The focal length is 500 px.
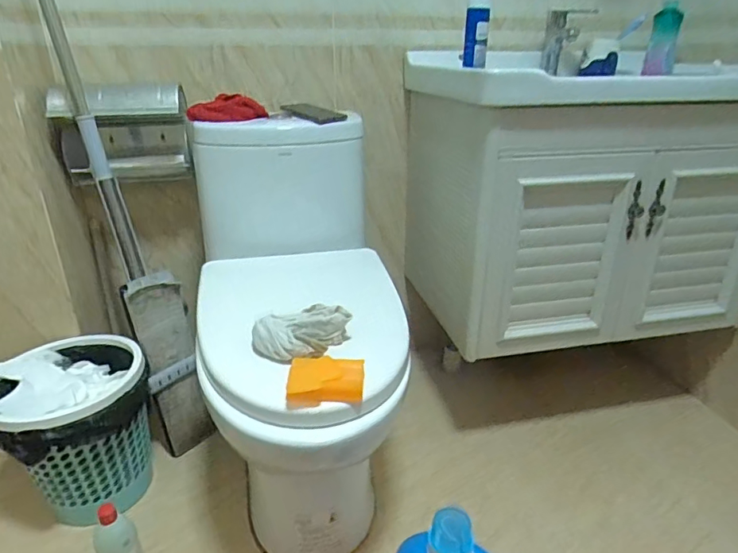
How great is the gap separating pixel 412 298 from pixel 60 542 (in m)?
0.94

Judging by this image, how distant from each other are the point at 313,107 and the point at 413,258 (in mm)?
441

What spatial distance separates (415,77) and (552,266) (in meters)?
0.51

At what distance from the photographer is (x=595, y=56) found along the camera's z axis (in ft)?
3.92

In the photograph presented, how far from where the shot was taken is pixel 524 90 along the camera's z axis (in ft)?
2.61

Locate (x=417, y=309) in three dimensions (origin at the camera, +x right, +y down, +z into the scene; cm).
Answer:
(13.8, 9.3, 141.2)

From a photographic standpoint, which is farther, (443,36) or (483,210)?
(443,36)

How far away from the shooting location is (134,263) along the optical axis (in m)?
1.02

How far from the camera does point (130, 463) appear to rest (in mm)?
956

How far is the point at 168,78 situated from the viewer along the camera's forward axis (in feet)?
3.50

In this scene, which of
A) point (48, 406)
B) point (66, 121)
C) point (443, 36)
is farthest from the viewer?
point (443, 36)

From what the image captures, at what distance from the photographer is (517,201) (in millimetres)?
872

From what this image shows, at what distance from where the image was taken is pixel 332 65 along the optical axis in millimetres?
1114

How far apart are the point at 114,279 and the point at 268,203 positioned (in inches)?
18.08

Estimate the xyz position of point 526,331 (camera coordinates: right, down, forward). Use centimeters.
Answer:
(34.1, 12.0, 108.3)

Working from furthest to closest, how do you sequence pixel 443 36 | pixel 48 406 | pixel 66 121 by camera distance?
pixel 443 36, pixel 66 121, pixel 48 406

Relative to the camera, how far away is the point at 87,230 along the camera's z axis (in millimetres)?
1113

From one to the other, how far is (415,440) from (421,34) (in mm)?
903

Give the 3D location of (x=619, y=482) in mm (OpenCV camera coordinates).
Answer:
(527, 433, 1048)

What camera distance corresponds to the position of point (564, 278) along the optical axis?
1.03 metres

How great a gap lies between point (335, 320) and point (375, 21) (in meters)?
0.71

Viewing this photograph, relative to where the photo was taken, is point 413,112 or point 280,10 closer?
point 280,10

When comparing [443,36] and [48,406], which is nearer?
[48,406]
